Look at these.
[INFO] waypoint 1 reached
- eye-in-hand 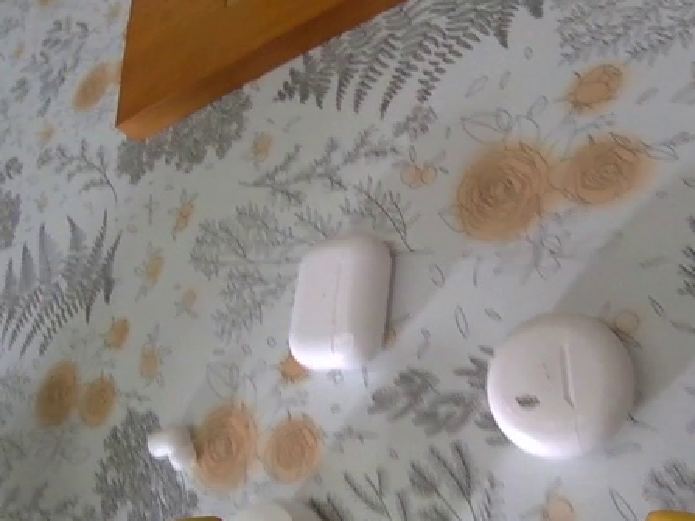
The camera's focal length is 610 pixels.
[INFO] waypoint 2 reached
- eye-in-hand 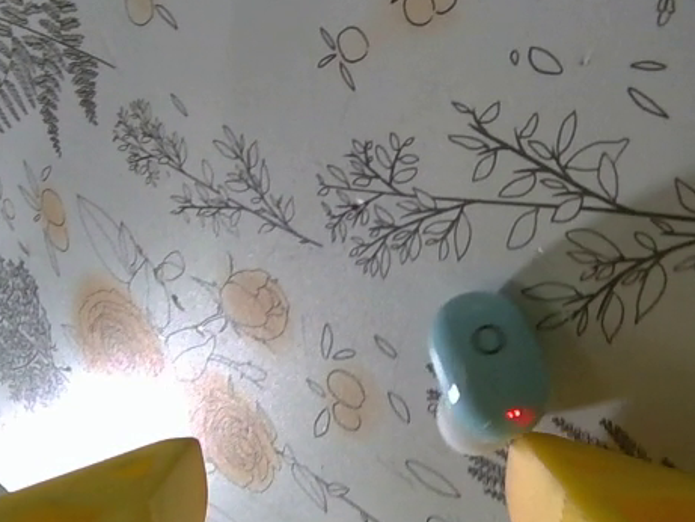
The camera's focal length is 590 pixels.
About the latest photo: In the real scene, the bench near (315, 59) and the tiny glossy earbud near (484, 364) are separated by 5.6 centimeters, point to point.
